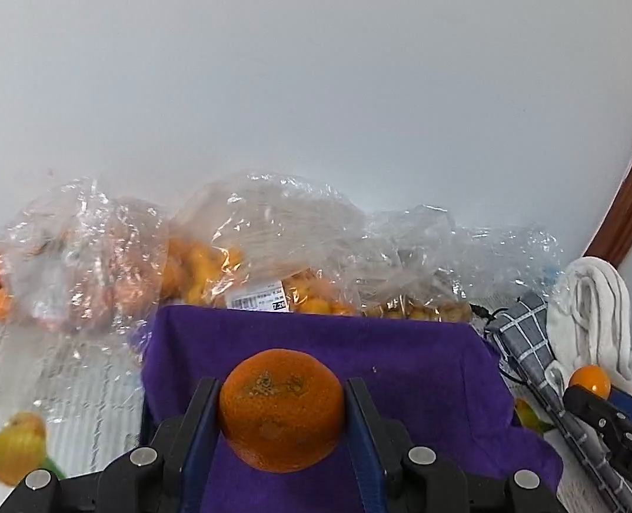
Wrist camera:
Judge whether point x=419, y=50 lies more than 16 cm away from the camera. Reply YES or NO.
YES
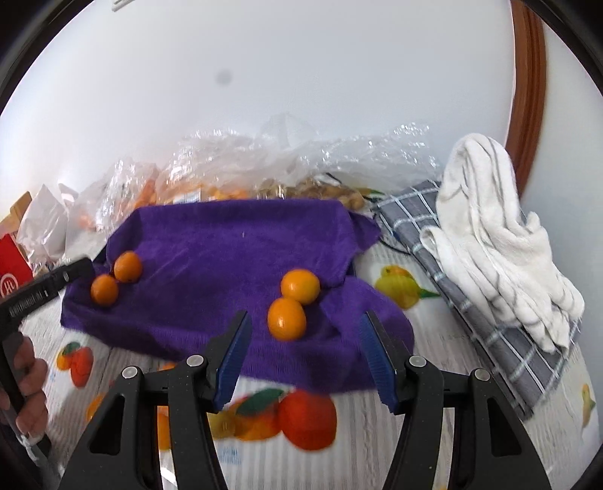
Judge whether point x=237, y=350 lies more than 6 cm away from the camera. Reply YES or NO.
YES
